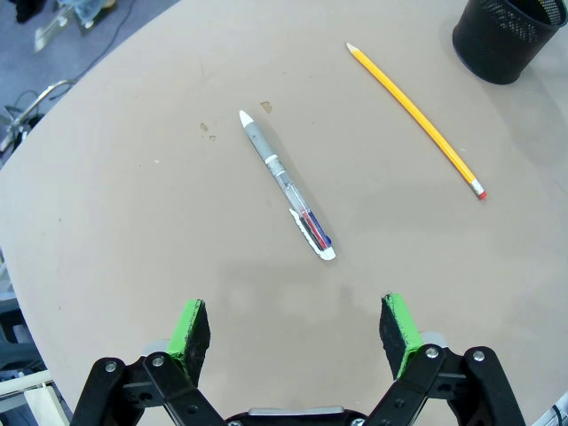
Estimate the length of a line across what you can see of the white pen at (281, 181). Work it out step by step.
True size ≈ 14.3 cm
Opposite edges: (239, 115), (331, 259)
Size in pixels = √((331 − 239)² + (259 − 115)²) = 171 px
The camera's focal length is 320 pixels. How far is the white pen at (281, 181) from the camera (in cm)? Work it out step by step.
Distance from the camera = focal length × true size / size in pixels = 320 × 14.3 / 171 = 26.8 cm
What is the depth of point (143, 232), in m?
0.272
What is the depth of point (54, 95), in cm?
144.8
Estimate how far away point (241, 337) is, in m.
0.249
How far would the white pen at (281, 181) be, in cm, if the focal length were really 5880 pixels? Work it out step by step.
Distance from the camera = focal length × true size / size in pixels = 5880 × 14.3 / 171 = 491.7 cm
